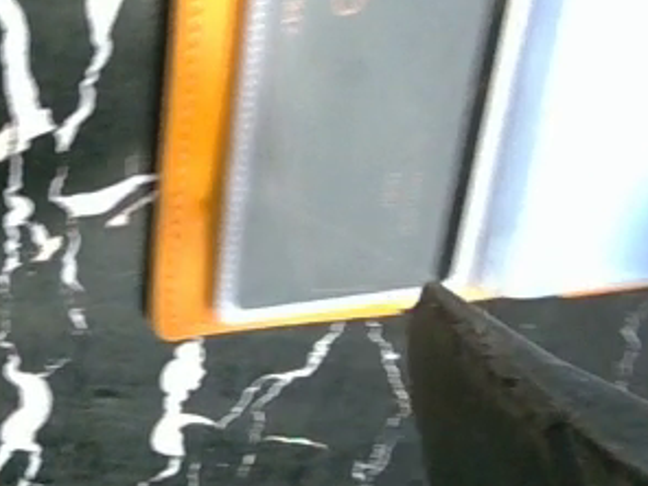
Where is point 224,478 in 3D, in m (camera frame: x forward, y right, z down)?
(0.223, -0.024, 0.055)

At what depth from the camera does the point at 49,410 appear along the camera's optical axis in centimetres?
19.4

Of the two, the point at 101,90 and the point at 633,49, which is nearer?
the point at 101,90

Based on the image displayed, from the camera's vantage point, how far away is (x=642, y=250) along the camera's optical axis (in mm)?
233

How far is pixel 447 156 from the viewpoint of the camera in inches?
7.80

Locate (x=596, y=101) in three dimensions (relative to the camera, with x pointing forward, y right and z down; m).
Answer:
(0.205, 0.057, -0.030)

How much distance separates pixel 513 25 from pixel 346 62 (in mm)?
35

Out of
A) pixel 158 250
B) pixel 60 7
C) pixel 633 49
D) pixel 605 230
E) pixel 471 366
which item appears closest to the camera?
pixel 471 366

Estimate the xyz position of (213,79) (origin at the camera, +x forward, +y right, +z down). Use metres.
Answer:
(0.171, -0.020, -0.030)

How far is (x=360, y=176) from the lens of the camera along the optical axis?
193mm

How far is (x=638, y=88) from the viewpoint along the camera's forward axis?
209 mm

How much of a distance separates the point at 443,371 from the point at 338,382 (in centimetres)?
9.3

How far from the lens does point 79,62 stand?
0.540 ft

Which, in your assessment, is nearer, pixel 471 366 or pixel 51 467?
pixel 471 366

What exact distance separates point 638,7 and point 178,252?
106mm

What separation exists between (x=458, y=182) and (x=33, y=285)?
0.089 meters

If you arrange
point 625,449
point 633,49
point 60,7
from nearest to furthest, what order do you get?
point 625,449
point 60,7
point 633,49

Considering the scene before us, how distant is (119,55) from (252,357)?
0.077 m

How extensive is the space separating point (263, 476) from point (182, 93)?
0.101 meters

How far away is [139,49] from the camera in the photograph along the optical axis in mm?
169

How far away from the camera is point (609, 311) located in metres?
0.255

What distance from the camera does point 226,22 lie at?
0.167 metres
